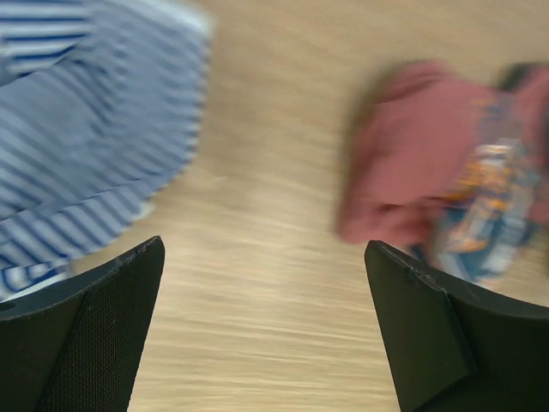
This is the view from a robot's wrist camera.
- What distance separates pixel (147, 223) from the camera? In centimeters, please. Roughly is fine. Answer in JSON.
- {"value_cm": 30}
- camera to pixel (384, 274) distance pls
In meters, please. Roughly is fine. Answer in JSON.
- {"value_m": 0.13}
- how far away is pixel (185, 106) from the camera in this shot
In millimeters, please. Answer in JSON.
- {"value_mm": 276}
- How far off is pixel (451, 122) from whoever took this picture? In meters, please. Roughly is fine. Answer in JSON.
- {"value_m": 0.32}
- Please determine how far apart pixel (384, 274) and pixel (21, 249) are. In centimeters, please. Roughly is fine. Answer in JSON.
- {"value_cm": 25}
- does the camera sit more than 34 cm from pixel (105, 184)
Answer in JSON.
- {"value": false}
